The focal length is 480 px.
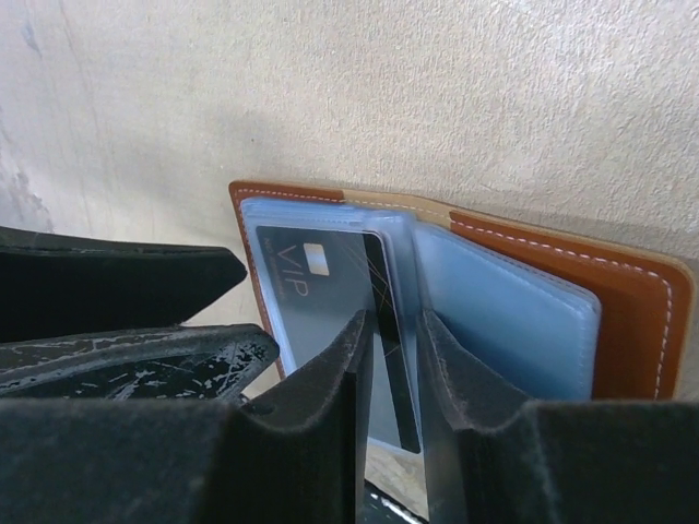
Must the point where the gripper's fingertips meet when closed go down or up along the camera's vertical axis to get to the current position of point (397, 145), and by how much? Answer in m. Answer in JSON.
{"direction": "up", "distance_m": 0.050}

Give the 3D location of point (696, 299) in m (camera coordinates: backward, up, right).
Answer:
(-0.094, -0.008, 0.074)

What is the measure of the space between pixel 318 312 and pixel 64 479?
0.14 m

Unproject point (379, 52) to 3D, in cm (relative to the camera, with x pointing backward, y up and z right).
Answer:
(-12.5, 5.5, 0.8)

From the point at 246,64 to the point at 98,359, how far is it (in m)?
0.10

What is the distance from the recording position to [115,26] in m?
0.21

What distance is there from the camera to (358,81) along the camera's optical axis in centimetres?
13.3

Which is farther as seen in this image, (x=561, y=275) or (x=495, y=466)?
(x=561, y=275)

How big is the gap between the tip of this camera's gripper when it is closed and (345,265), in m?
0.02

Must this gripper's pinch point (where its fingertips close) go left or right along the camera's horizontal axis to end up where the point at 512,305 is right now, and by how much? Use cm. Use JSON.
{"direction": "right", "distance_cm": 2.6}

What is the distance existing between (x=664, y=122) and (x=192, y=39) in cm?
15.6

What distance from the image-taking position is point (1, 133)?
0.37m

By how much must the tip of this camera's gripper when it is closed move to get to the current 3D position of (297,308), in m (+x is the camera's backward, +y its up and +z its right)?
(-0.030, 0.000, -0.033)

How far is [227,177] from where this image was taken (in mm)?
197

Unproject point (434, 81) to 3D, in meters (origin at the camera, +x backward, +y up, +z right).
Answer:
(-0.117, 0.045, 0.021)

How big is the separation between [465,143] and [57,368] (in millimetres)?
109

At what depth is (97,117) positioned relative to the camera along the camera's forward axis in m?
0.25

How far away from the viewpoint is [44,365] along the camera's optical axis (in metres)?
0.11

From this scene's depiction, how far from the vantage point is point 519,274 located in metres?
0.11

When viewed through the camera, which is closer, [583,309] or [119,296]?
[583,309]

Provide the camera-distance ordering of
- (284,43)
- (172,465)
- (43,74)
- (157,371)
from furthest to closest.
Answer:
(43,74), (284,43), (157,371), (172,465)

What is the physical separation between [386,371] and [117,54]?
0.18m

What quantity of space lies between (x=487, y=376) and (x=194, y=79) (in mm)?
156

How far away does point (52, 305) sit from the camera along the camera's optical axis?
159mm

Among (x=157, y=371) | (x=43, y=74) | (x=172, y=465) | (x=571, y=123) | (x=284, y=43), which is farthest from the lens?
(x=43, y=74)

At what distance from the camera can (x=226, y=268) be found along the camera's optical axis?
175 mm

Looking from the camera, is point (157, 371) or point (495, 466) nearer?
point (495, 466)
